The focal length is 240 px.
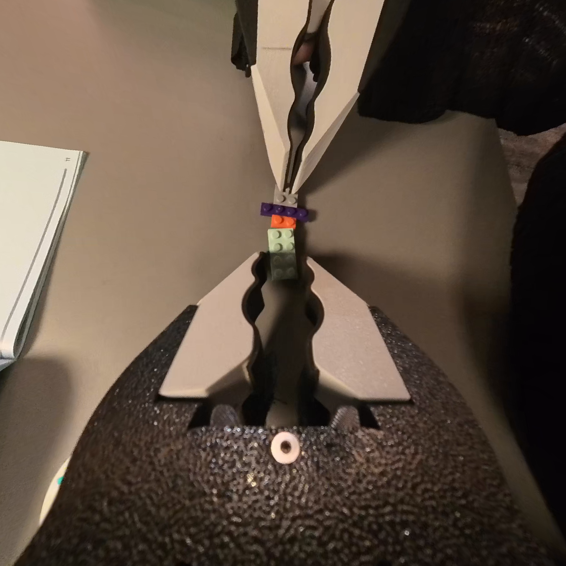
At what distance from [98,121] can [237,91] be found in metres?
0.10

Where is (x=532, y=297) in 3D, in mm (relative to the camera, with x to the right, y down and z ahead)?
(171, 10, 163)

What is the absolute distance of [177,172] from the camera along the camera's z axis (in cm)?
16.1

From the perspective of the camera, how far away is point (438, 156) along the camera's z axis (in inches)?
8.00

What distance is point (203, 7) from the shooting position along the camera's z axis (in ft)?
0.67

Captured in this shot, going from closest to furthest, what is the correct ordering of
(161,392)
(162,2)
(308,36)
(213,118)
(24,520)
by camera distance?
(161,392)
(24,520)
(308,36)
(213,118)
(162,2)

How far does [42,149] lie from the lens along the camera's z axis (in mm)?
150

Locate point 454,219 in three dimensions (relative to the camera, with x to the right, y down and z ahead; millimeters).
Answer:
(136, -50, 188)

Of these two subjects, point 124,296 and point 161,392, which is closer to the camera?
point 161,392

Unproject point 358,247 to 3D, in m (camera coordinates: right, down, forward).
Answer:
(0.053, -0.025, 0.168)

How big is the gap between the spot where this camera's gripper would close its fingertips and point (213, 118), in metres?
0.12

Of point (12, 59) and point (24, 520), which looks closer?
point (24, 520)

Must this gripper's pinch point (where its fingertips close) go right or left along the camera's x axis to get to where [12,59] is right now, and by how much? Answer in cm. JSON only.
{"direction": "left", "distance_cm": 18.6}

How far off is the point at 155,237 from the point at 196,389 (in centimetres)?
11.5

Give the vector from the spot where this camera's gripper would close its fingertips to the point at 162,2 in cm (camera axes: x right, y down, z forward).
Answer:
(-10.1, -22.1, 4.7)

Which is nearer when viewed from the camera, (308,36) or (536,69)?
(308,36)

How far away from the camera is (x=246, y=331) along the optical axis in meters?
0.08

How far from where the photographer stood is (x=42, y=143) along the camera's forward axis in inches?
5.96

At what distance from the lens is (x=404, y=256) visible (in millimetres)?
172

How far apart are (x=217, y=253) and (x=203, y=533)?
0.13 m

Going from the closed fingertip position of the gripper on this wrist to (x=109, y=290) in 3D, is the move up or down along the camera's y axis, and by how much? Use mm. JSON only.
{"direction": "down", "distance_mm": 19}

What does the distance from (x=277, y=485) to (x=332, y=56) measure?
17.8 cm

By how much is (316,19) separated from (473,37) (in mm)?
136

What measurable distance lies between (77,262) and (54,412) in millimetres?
78

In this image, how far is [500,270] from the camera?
0.596 ft

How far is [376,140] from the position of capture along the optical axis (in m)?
0.20

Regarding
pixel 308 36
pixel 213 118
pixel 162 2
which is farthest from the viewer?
pixel 162 2
